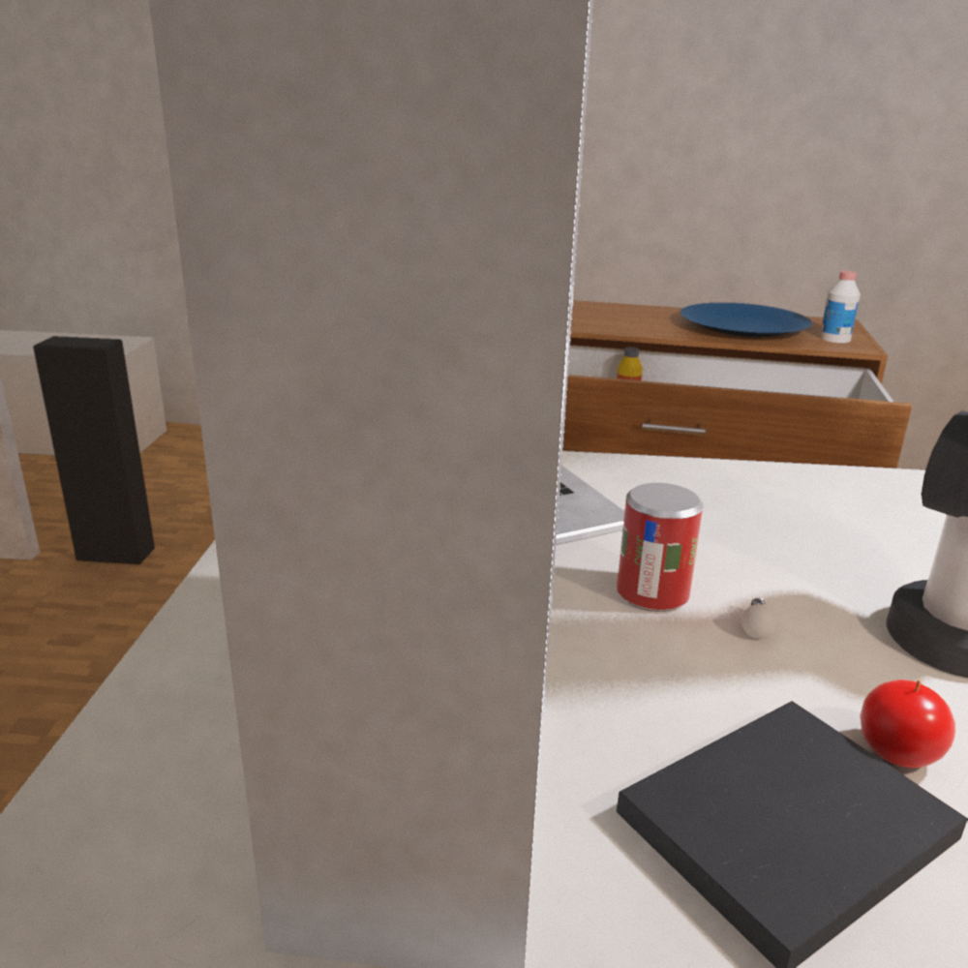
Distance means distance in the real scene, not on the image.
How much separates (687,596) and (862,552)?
0.842 feet

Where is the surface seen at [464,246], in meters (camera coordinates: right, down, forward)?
(-0.007, -0.088, 0.314)

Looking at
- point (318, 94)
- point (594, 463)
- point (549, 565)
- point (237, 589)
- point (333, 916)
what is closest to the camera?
point (318, 94)

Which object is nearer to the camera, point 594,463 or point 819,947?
point 819,947

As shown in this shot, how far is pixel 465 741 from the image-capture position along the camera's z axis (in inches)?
16.19

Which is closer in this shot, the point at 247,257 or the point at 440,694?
the point at 247,257

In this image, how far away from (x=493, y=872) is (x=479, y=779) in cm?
6.4

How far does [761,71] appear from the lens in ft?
7.970

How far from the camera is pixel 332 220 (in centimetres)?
31.5

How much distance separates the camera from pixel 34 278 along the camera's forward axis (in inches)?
125.06

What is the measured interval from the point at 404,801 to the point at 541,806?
0.198 meters

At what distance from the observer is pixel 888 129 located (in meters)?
2.424

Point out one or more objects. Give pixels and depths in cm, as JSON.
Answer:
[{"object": "can", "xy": [658, 546], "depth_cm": 79.8}, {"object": "bulb", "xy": [759, 620], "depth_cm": 77.7}]

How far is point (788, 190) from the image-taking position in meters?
2.540

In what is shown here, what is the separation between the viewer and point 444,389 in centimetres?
33.8

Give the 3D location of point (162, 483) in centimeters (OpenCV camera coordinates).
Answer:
(-106.5, -0.2, 279.4)

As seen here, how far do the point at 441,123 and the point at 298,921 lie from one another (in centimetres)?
42.6

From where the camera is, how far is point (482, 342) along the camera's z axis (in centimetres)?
32.8
